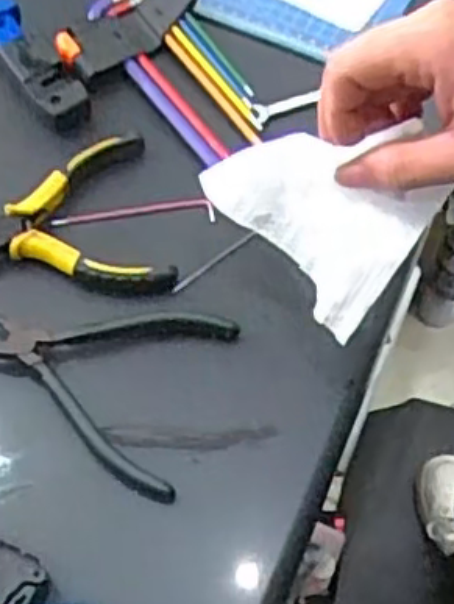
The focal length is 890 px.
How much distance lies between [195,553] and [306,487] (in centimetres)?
7.2

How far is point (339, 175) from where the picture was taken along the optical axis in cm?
44.3

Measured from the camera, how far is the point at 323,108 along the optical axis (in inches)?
17.22

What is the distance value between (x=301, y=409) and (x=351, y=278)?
86 millimetres

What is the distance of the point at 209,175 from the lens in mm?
524

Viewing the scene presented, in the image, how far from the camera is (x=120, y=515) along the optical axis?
0.48m

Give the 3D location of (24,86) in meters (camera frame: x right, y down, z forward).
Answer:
(-0.134, -0.139, 0.609)

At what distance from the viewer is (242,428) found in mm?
506

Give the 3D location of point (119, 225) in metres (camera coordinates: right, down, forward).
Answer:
(-0.070, -0.047, 0.584)

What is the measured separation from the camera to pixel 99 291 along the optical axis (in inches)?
21.46

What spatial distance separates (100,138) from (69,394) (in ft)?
0.61

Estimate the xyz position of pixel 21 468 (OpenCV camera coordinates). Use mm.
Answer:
(-116, 94, 490)

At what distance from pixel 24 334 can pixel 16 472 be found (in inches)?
3.17

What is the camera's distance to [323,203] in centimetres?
46.6

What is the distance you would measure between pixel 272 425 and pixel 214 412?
3.4cm

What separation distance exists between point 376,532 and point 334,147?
0.97 m

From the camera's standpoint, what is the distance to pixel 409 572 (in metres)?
1.29

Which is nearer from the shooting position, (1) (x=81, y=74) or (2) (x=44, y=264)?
(2) (x=44, y=264)

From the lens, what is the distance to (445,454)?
1.36 metres
